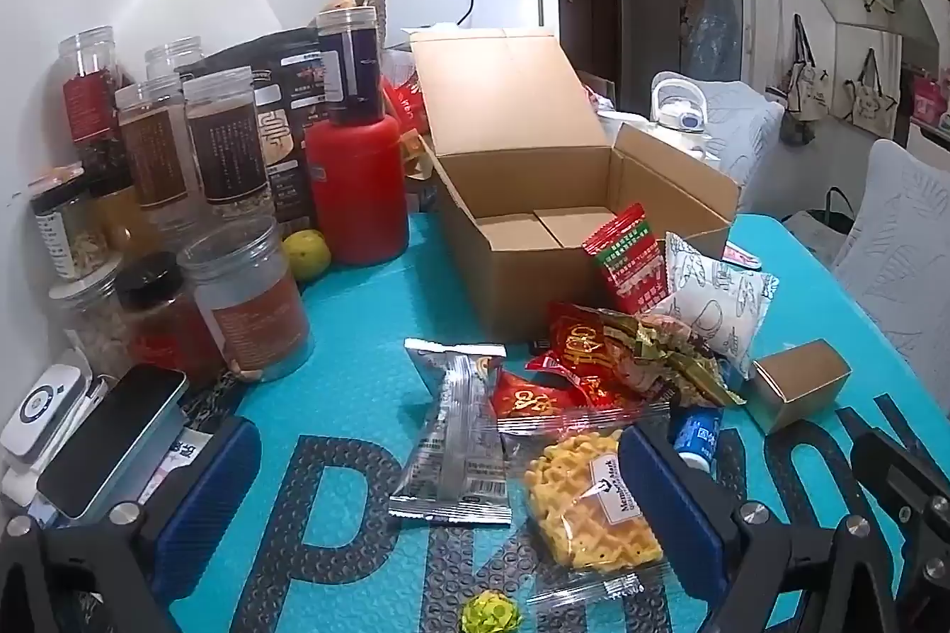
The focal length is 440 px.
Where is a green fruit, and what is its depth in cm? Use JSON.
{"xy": [306, 252], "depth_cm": 43.4}
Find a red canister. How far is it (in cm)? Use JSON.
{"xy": [355, 190], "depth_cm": 42.2}
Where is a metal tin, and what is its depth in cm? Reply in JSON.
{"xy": [110, 452], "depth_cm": 21.1}
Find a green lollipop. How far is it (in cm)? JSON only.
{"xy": [493, 622], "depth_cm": 14.7}
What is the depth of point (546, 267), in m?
0.306
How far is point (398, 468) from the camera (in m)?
0.252
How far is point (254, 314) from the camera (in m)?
0.294
